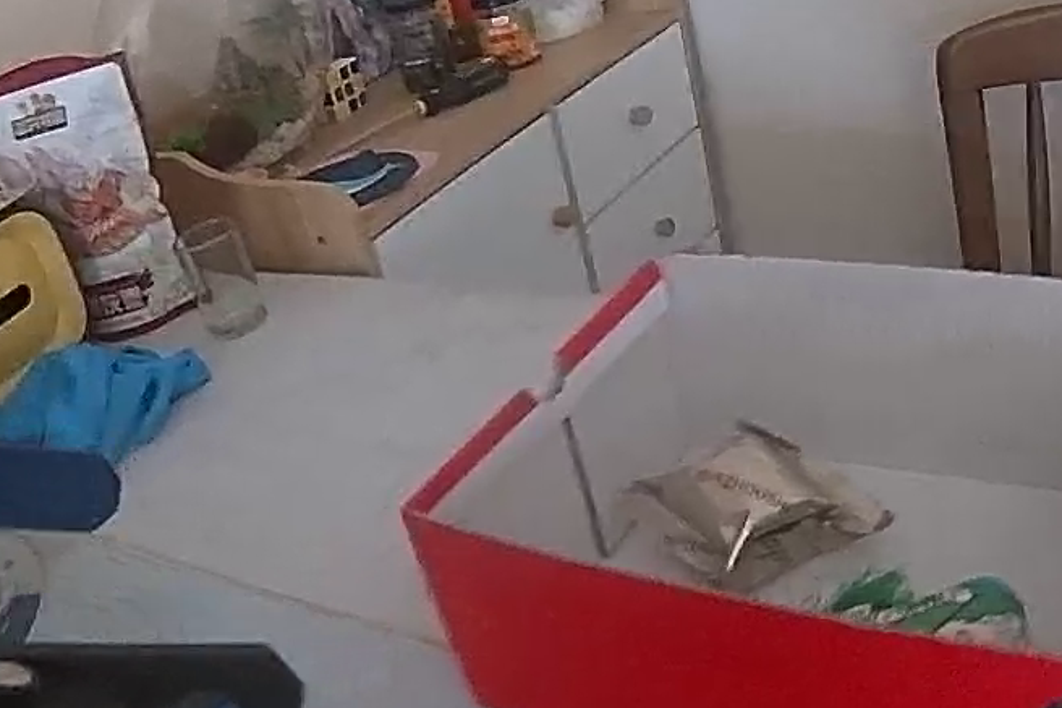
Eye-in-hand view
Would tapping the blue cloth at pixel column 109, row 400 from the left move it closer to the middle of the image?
yes
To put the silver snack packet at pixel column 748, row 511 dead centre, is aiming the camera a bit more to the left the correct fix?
no
